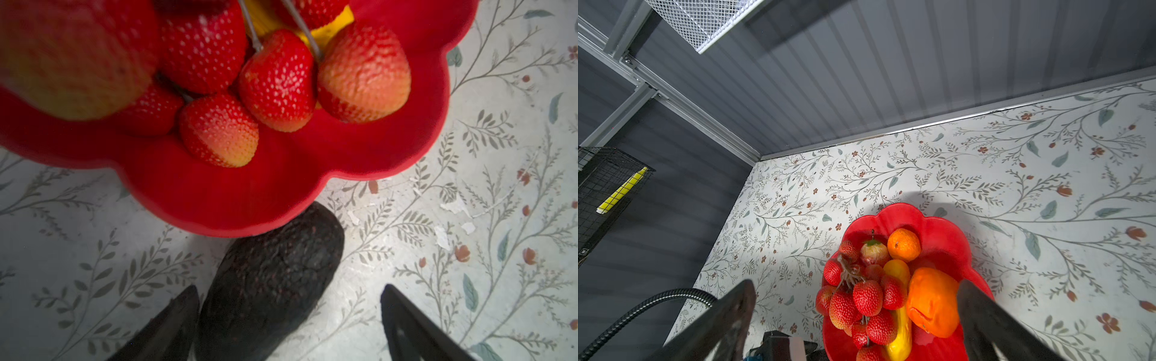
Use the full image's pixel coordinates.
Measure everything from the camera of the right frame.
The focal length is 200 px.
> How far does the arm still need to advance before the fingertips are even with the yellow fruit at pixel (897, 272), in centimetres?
about 13.8 centimetres
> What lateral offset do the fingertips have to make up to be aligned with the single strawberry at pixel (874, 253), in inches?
right: 1.2 inches
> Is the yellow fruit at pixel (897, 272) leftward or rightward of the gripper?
right
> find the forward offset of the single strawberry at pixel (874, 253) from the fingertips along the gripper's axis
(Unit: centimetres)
about 18.1 centimetres
